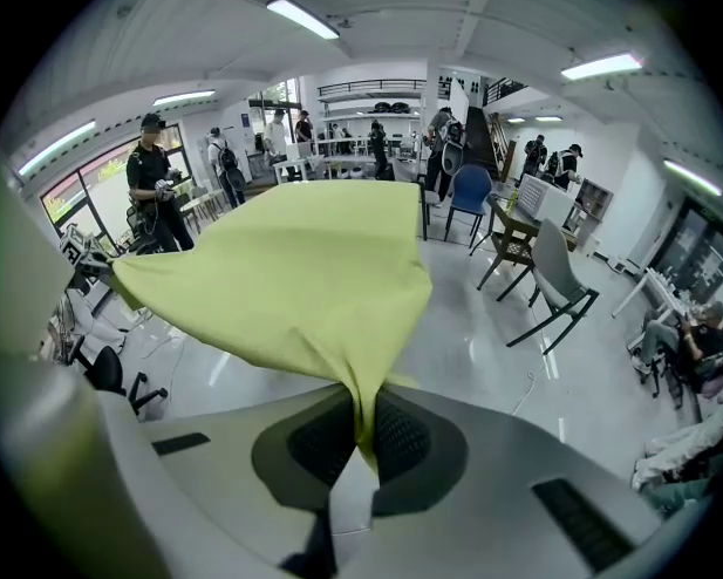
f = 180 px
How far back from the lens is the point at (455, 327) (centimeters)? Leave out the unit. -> 155
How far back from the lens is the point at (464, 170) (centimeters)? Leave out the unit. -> 212
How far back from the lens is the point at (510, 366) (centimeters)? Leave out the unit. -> 123
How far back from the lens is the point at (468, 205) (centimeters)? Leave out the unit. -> 219
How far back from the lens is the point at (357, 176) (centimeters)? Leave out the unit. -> 430
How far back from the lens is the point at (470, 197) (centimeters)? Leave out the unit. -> 231
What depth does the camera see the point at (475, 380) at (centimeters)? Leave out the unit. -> 120
